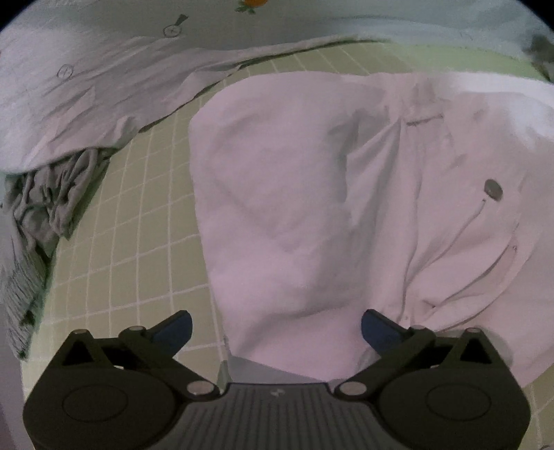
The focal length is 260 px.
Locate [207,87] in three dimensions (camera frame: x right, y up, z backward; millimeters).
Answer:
(-100, 231, -305)

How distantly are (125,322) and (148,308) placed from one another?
2.9cm

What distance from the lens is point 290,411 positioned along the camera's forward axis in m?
0.052

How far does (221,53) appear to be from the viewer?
12.58 inches

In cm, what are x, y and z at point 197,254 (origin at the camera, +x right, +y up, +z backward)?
(-6.5, -0.3, -20.1)

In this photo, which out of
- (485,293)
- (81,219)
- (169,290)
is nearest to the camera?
(485,293)

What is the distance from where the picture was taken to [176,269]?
20.0cm

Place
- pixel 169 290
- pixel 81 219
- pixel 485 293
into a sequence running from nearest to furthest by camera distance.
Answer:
pixel 485 293 → pixel 169 290 → pixel 81 219

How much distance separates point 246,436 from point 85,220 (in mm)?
322

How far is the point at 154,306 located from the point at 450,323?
22.2 centimetres

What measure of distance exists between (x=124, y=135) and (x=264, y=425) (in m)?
0.371

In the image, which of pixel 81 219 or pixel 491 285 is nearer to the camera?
pixel 491 285

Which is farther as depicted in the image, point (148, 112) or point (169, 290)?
point (148, 112)

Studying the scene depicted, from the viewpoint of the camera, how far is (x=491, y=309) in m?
0.139

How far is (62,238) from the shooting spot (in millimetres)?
256

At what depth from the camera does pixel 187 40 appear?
302mm

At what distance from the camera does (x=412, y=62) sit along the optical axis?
268 millimetres

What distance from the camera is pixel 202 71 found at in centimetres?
30.5

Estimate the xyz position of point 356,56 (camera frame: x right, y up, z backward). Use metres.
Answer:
(0.112, 0.281, -0.286)

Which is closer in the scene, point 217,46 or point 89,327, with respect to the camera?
point 89,327

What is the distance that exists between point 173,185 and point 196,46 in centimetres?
27.7

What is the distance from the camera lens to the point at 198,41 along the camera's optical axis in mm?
308

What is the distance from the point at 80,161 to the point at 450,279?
0.429m
